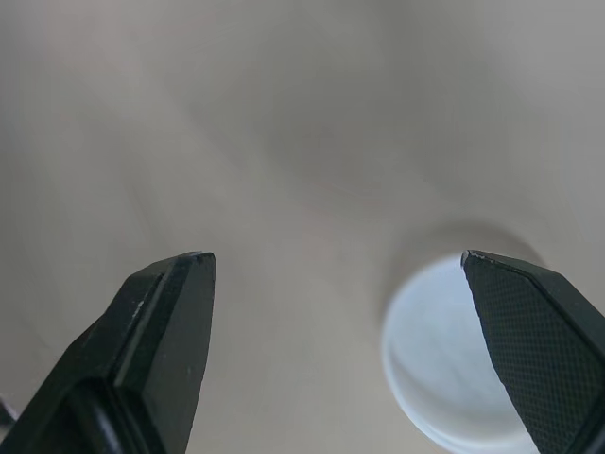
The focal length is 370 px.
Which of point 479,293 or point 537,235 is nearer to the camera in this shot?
point 479,293

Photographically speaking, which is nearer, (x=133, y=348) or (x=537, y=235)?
(x=133, y=348)

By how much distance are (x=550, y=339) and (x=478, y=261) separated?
1.15 inches

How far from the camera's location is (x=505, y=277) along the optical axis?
82 mm

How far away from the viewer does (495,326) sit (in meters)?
0.09

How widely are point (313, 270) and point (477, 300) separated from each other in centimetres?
6.4

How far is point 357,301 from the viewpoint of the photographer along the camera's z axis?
141 millimetres

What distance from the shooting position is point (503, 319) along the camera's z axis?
0.270 ft

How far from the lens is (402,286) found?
0.14 metres

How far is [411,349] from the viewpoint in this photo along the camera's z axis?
13.5cm

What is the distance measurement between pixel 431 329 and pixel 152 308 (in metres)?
0.10

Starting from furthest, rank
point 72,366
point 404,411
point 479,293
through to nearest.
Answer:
point 404,411, point 479,293, point 72,366

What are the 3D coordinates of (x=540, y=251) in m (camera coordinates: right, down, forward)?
(0.087, 0.009, 0.135)

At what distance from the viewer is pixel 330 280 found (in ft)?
0.47

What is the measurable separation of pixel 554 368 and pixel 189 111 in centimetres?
15.1

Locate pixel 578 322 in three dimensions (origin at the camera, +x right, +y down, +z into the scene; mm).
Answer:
(47, 16, 63)

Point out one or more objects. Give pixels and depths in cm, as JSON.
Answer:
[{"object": "round white lid", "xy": [440, 365], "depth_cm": 13.3}]

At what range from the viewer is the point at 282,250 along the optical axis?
0.15 m
